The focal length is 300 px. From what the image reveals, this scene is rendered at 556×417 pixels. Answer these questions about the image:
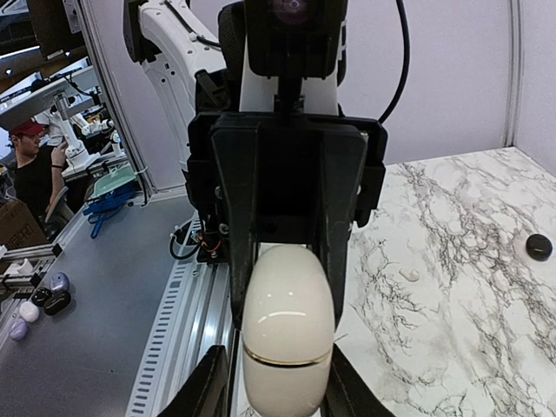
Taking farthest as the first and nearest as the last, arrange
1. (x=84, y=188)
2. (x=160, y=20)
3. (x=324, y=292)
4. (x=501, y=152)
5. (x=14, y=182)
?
(x=14, y=182), (x=84, y=188), (x=501, y=152), (x=160, y=20), (x=324, y=292)

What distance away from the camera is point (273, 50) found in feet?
0.336

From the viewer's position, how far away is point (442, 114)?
64.0 cm

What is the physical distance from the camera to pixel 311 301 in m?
0.068

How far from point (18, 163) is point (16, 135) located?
174 millimetres

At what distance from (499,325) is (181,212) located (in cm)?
64.3

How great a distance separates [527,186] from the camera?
47.2 cm

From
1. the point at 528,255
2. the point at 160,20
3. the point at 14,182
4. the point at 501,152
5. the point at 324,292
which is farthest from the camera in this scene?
the point at 14,182

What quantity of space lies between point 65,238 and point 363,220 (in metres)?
0.809

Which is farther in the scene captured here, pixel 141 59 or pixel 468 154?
pixel 468 154

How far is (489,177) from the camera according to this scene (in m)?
0.528

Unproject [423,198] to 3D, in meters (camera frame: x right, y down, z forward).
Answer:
(0.293, -0.015, 0.523)

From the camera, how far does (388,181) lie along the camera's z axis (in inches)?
23.52

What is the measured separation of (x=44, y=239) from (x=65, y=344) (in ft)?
8.159

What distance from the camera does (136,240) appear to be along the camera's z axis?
0.610 metres

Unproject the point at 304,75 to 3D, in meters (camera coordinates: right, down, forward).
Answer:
(0.013, -0.051, 0.109)

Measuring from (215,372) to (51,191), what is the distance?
1893mm

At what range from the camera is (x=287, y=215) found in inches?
6.12

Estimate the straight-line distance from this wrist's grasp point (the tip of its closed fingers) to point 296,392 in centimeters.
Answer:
3.6

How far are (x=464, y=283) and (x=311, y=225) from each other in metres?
0.329

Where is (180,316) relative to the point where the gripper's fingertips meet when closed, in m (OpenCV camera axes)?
(-0.136, 0.113, 0.320)

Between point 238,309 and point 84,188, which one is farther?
point 84,188

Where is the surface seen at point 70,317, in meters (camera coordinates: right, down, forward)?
(-0.369, 0.205, 0.442)

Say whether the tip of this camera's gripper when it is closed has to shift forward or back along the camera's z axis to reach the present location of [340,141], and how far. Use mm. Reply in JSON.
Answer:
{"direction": "forward", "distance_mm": 31}

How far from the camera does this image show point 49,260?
61.4cm

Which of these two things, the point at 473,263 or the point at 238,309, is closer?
the point at 238,309

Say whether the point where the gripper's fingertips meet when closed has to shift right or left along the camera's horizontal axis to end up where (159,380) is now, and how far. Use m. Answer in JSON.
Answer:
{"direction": "left", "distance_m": 0.145}
